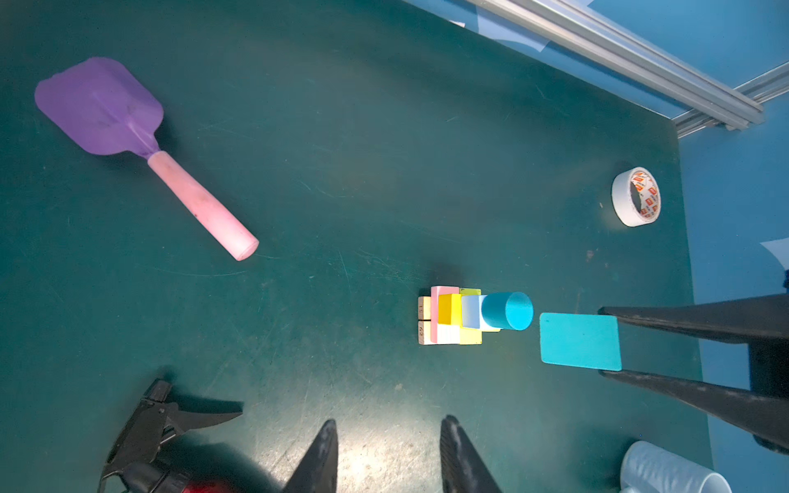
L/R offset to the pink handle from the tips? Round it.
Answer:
16cm left
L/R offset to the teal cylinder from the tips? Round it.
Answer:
10cm right
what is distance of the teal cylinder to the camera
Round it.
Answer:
23cm
